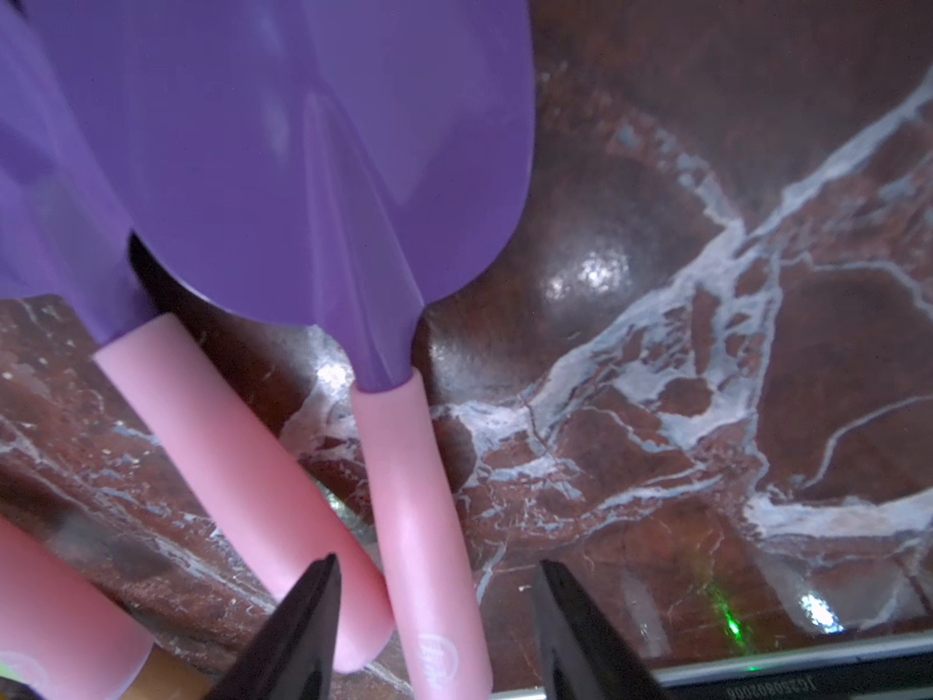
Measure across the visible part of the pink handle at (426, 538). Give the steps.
Real size ~ 2.1 cm
Opposite edges: (380, 549), (461, 531)
Apparent size = sqrt((461 - 380)**2 + (549 - 531)**2) = 83 px
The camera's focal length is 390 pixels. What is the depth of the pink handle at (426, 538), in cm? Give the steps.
Distance from the camera = focal length * real size / apparent size = 390 * 2.1 / 83 = 9.9 cm
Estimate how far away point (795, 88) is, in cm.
6.8
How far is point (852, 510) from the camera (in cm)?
12.2
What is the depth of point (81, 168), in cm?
7.0
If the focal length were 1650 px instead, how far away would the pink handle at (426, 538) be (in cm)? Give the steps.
Distance from the camera = focal length * real size / apparent size = 1650 * 2.1 / 83 = 41.7 cm
